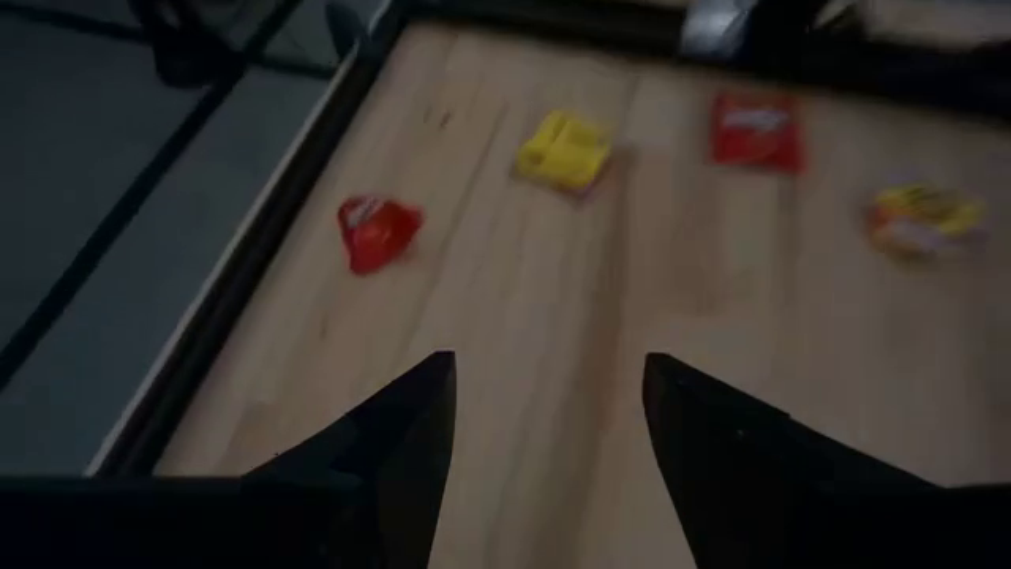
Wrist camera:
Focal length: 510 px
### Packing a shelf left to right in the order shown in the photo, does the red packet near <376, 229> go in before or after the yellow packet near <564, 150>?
before

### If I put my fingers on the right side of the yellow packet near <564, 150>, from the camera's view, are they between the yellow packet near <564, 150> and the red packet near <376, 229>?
no

